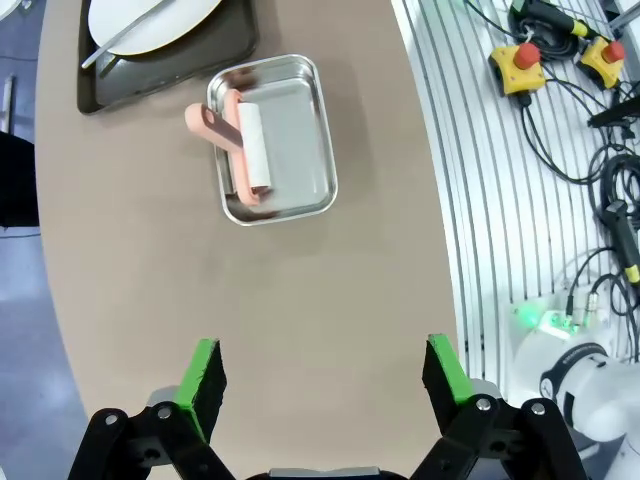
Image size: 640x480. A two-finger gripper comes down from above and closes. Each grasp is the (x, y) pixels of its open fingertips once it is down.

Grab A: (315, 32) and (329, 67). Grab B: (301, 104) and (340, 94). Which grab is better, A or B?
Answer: B

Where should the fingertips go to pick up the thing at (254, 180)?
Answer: [[255, 56], [268, 91]]

